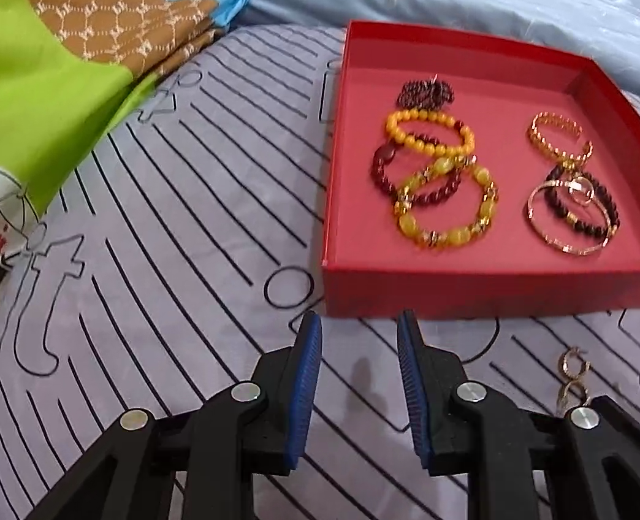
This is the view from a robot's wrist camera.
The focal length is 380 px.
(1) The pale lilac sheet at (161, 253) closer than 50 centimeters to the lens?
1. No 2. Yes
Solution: 2
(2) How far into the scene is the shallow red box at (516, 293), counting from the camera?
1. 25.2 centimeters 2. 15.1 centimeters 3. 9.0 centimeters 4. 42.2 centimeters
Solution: 2
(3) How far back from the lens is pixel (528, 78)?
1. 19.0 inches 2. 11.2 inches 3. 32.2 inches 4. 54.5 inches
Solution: 2
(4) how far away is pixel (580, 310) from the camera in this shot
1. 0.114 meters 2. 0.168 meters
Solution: 2
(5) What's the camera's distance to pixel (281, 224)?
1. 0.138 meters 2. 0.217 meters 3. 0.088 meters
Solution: 2
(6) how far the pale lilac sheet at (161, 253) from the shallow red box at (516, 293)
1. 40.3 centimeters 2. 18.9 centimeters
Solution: 2
